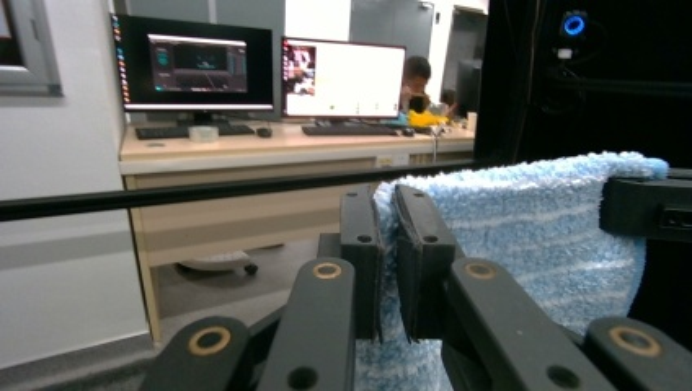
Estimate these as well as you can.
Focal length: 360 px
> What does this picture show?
A dark robot gripper is at a light blue striped cloth hanging over a black bar, with a desk holding two computer monitors and a person in the background.
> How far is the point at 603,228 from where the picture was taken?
Roughly 15 centimetres
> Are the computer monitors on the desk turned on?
Yes, both monitors on the desk are turned on.
